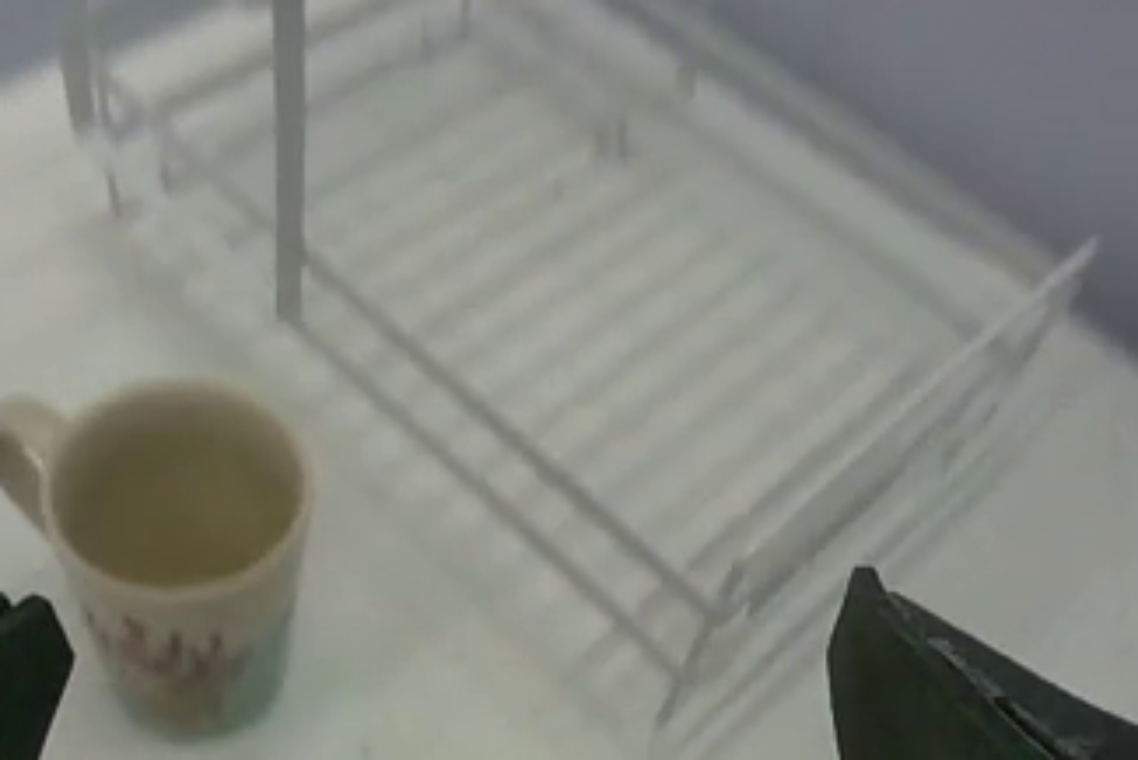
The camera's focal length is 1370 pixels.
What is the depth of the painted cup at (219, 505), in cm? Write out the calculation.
Actual size ≈ 9.2 cm
Edge pixels: (75, 590), (301, 458)
Apparent size = √((301 − 75)² + (590 − 458)²) = 262 px
Depth = focal length × actual size ÷ apparent size = 1370 × 9.2 ÷ 262 = 48.1 cm
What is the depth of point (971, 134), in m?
0.80
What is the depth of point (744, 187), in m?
0.79
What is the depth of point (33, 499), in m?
0.52
